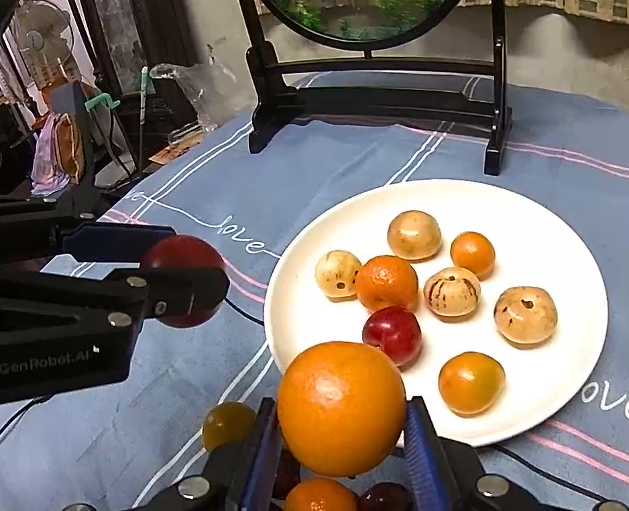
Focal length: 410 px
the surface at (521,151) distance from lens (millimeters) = 444
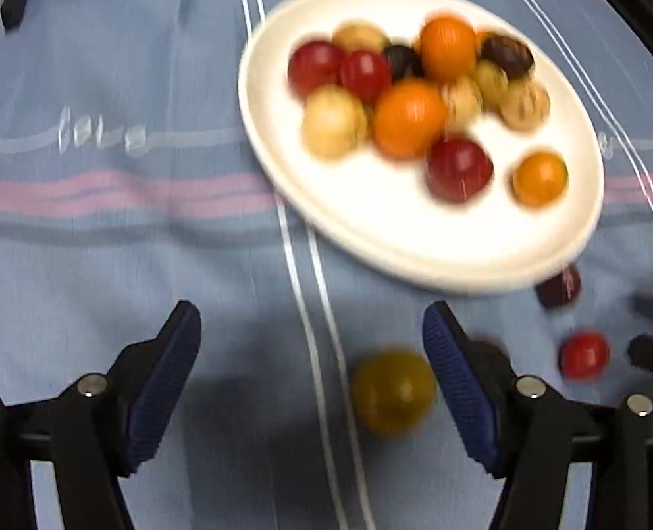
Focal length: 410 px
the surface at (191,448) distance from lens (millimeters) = 167
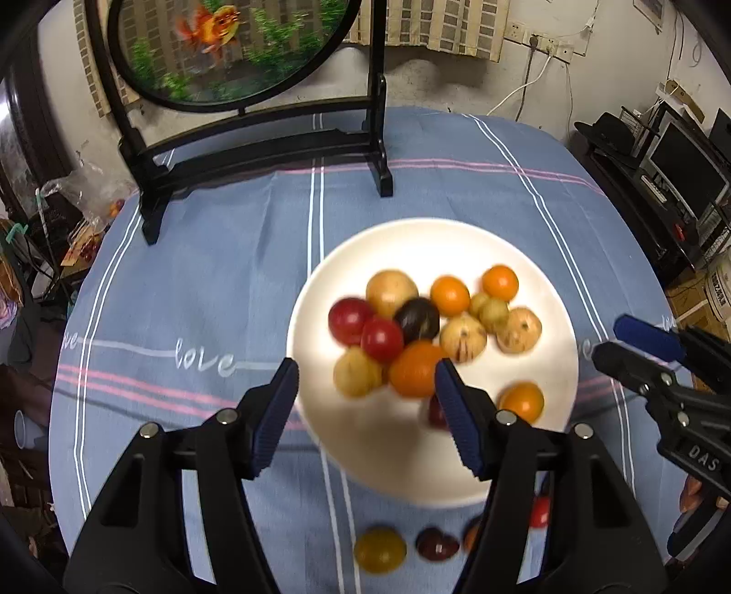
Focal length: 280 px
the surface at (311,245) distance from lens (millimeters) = 296
